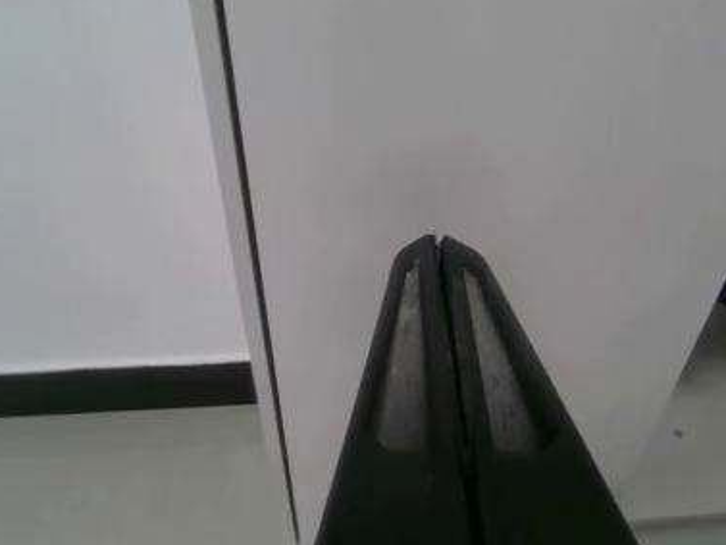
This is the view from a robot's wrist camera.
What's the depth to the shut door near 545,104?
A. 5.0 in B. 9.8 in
B
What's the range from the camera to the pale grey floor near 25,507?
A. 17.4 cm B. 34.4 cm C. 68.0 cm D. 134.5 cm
C
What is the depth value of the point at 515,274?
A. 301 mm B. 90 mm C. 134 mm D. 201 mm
A
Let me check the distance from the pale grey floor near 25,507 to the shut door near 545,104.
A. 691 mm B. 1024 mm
A
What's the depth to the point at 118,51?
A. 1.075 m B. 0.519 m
B
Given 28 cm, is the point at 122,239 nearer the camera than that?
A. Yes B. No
B
